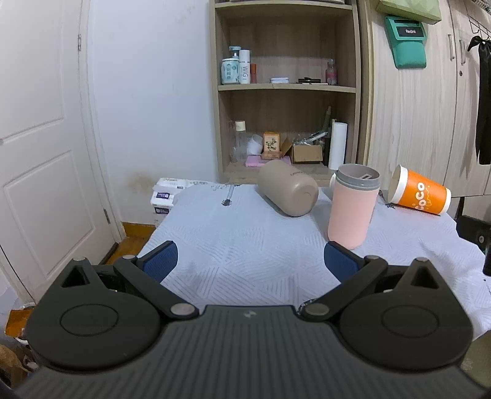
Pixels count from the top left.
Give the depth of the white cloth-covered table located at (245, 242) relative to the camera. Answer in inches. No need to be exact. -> 13 inches
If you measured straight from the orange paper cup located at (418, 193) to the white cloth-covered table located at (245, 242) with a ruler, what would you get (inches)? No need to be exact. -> 13 inches
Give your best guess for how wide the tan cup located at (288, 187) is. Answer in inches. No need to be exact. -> 3 inches
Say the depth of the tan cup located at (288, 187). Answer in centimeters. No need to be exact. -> 36 centimeters
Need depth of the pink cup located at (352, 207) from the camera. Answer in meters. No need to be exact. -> 0.27 meters
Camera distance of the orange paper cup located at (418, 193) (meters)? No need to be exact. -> 0.35 meters
